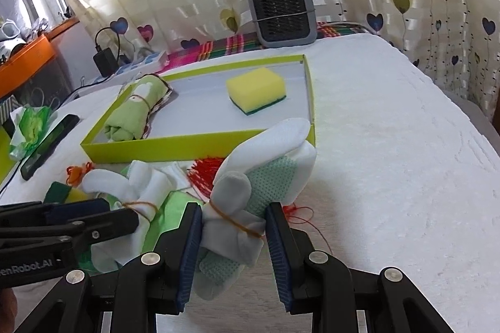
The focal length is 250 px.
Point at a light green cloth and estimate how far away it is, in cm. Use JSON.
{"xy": [126, 123], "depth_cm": 28.5}
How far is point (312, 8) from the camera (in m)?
0.392
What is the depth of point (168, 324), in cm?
13.8
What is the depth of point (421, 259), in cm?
12.1
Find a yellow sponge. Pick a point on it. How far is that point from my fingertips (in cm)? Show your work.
Where the fingertips would meet: at (232, 215), depth ≈ 12.9 cm
Yellow sponge: at (258, 88), depth ≈ 27.4 cm
Forward = object depth − fingertip depth = 27.4 − 12.9 = 14.5 cm
Right of the fingertips ≈ 3.0 cm
Down from the fingertips ≈ -10.0 cm
Total distance = √(forward² + right² + down²) = √(14.5² + 3.0² + (-10.0)²) = 17.9 cm
